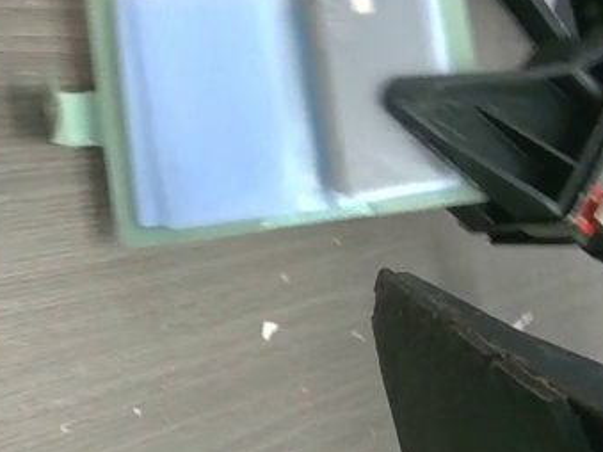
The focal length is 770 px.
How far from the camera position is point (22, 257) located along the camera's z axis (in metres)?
0.281

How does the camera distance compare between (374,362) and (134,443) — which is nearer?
(134,443)

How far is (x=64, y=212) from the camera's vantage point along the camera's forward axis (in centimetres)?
29.6

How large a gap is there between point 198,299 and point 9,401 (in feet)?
0.323

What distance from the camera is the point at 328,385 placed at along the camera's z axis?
399 millimetres

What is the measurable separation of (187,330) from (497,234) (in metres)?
0.141

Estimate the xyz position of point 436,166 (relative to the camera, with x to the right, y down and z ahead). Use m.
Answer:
(0.052, -0.024, 0.320)

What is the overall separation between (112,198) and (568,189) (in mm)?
180

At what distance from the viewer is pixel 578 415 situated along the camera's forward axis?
0.087 metres

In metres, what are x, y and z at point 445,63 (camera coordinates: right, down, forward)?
(0.057, -0.066, 0.325)

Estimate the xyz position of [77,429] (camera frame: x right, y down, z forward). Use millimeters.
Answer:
(-88, 80, 292)

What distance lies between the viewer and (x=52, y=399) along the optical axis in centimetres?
28.5

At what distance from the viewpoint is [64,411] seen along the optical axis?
0.289 meters

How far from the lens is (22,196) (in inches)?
11.13

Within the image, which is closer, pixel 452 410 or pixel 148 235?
pixel 452 410

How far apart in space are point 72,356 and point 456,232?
277mm

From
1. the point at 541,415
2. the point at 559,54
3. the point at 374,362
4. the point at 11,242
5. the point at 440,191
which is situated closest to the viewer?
the point at 541,415

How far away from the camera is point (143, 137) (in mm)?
289

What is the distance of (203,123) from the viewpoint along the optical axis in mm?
291

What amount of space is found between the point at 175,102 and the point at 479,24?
312 millimetres

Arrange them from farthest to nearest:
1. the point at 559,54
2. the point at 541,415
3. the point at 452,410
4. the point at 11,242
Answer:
the point at 559,54
the point at 11,242
the point at 452,410
the point at 541,415

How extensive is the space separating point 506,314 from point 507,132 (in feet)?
0.750

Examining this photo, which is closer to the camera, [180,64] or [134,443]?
[180,64]
